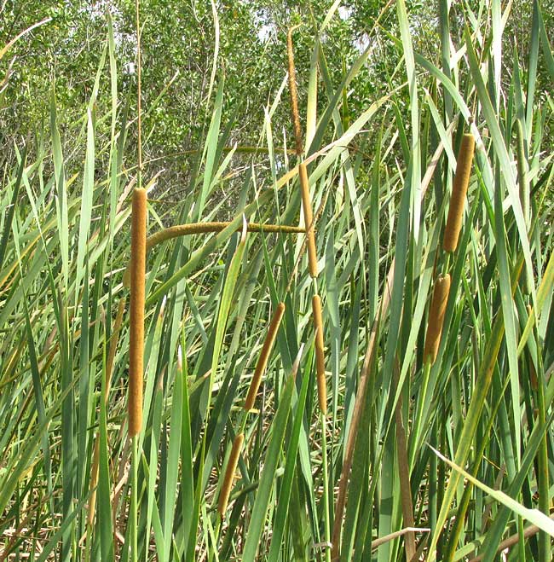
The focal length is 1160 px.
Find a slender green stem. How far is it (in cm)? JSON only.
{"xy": [419, 413], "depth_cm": 129.4}
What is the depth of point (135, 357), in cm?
108.8
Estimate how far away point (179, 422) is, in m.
1.221
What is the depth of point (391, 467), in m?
1.350
